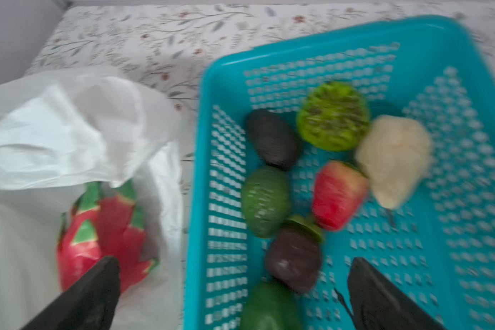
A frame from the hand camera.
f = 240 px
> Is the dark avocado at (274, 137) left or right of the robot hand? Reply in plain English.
It's right for the dark avocado at (274, 137).
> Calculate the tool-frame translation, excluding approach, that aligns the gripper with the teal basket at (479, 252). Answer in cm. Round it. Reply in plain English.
To center the teal basket at (479, 252) on the tool axis, the gripper moves 21 cm right and 9 cm down.
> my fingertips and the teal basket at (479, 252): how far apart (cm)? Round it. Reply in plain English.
It measures 24 cm.
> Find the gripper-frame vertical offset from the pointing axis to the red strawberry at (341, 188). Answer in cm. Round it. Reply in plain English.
The up/down move of the end effector in its own frame that lines it up with the red strawberry at (341, 188) is 7 cm down.
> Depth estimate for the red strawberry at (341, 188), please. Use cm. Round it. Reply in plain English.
The red strawberry at (341, 188) sits about 25 cm away.
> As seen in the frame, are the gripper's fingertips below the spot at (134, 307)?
Nope.
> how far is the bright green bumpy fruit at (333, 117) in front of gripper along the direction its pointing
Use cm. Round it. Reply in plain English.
Estimated 18 cm.
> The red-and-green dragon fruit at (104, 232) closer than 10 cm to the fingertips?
Nope.
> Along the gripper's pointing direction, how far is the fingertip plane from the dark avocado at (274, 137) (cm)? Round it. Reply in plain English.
The dark avocado at (274, 137) is 19 cm ahead.
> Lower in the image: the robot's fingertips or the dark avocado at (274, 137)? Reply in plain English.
The robot's fingertips are lower in the image.
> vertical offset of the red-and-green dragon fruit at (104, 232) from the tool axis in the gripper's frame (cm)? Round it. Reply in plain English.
The TCP, moving up or down in the gripper's frame to center on the red-and-green dragon fruit at (104, 232), needs to go 12 cm down.
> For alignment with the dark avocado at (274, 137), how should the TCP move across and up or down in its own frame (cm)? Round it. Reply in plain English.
Aligning the claw with the dark avocado at (274, 137) in the gripper's own frame takes 5 cm right and 5 cm down.
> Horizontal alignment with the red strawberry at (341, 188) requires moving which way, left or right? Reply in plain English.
Confirmed: right.
